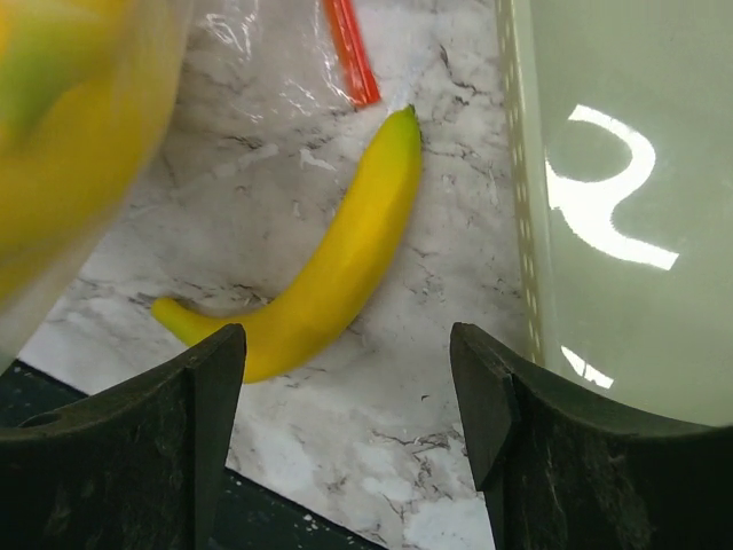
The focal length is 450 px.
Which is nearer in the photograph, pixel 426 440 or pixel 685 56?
pixel 685 56

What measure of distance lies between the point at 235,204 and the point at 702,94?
0.22 meters

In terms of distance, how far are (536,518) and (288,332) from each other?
0.14 m

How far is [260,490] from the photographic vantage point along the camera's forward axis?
25.1 cm

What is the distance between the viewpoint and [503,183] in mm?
207

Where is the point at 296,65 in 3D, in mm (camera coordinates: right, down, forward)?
(-34, -100, 212)

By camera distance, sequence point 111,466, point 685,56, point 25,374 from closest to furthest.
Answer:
point 111,466, point 685,56, point 25,374

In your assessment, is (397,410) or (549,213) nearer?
(549,213)

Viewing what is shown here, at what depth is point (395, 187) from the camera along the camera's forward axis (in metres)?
0.19

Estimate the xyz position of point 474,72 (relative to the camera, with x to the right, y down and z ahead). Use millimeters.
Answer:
(48, -92, 201)

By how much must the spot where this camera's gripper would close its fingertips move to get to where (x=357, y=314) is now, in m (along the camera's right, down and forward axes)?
(0.002, -0.001, 0.059)

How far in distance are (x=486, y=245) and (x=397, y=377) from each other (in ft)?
0.26

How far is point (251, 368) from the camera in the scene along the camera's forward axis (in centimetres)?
20.6

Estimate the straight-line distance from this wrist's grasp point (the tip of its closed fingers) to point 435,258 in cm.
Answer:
8.3

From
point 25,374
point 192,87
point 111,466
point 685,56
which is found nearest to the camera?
point 111,466

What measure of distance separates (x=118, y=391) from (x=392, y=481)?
0.601 feet

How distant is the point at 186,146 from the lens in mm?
226

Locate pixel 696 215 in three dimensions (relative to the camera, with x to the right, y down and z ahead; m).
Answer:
(0.144, -0.027, 0.195)

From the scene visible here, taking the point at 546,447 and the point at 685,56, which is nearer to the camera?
the point at 546,447

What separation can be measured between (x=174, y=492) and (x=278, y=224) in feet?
0.50

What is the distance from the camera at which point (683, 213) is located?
196 mm

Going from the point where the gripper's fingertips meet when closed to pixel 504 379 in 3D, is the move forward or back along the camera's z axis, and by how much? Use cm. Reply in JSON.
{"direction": "back", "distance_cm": 5.5}

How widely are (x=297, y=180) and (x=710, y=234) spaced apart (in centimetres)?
18.9

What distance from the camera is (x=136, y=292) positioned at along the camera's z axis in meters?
0.24

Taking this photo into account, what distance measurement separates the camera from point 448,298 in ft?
0.72

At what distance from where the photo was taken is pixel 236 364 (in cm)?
13.6

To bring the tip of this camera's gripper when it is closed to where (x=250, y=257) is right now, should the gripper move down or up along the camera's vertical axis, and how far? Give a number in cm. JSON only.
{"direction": "up", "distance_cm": 2.8}
